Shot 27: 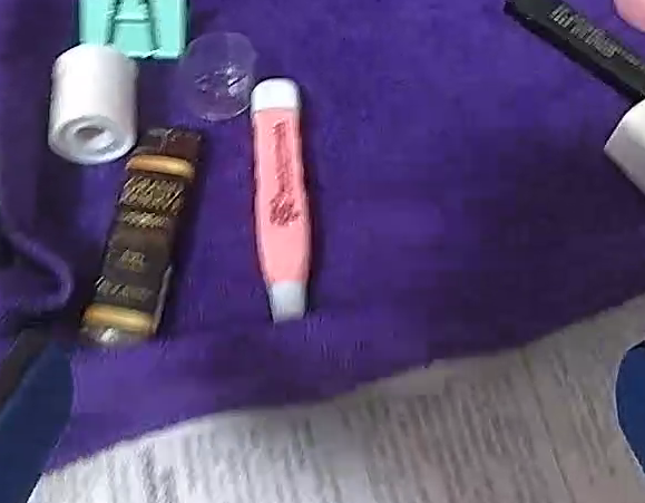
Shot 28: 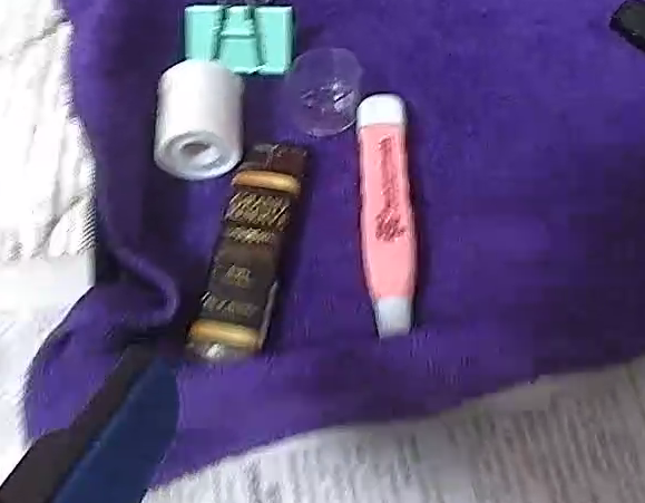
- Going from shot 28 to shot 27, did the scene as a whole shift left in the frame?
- yes
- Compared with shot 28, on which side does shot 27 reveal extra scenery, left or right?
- right
